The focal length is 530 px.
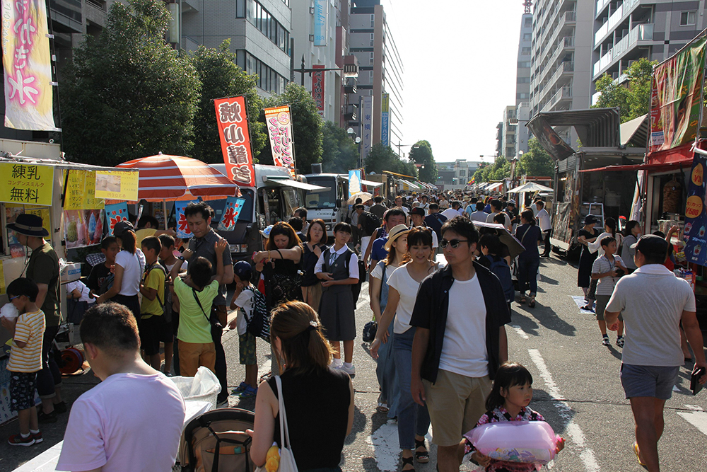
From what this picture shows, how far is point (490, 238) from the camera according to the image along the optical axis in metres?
7.46

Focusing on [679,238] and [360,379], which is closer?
[360,379]

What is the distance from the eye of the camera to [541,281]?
12.4 metres

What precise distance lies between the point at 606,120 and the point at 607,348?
12.0 meters

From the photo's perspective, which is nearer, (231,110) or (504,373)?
(504,373)

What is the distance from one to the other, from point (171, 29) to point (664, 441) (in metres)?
17.3

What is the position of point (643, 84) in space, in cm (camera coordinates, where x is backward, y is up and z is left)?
(-2097, 599, -1147)

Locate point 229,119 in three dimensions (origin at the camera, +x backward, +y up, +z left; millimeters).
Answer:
(-11953, 2618, 2801)

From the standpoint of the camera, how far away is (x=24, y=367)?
4.45 meters

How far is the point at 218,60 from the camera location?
2055 centimetres

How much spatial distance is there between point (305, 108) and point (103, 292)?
25987 millimetres

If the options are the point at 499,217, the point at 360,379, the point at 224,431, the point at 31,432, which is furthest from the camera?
the point at 499,217

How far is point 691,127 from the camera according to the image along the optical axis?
8.99 m

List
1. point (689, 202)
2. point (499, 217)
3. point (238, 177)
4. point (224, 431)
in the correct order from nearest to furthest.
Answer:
point (224, 431) < point (689, 202) < point (499, 217) < point (238, 177)

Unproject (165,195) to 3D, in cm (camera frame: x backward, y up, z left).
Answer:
(-996, 76, 353)

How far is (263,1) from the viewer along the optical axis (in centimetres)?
3206

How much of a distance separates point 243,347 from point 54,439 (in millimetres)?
1767

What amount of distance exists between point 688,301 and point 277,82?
114 ft

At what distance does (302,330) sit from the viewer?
2320 millimetres

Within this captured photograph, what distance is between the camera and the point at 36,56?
6.78m

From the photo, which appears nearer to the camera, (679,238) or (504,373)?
(504,373)

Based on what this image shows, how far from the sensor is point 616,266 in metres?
7.65

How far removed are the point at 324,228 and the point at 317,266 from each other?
0.57m
